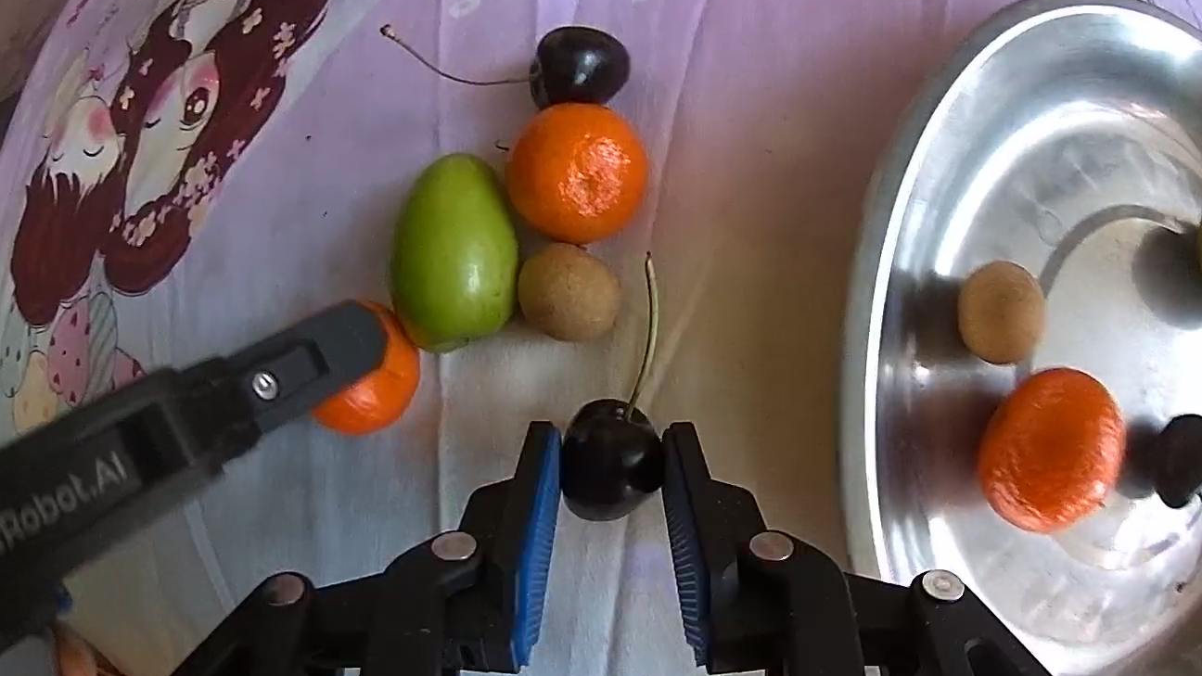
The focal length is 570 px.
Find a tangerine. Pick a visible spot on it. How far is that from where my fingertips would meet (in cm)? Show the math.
Where the fingertips would meet: at (608, 445), depth ≈ 12.9 cm
Tangerine: at (575, 168), depth ≈ 13.9 cm
Ahead = object depth − fingertip depth = 13.9 − 12.9 = 1.0 cm
Right of the fingertips ≈ -0.8 cm
Down from the fingertips ≈ -6.6 cm
Straight-line distance = √(ahead² + right² + down²) = √(1.0² + (-0.8)² + (-6.6)²) = 6.7 cm
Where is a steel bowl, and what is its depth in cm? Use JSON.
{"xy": [1069, 146], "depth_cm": 13.1}
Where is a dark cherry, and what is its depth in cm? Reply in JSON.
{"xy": [581, 63], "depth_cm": 14.9}
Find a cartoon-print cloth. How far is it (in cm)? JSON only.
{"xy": [220, 138], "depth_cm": 20.5}
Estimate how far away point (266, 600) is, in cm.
6.0
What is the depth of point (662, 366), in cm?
14.9
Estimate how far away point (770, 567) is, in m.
0.07
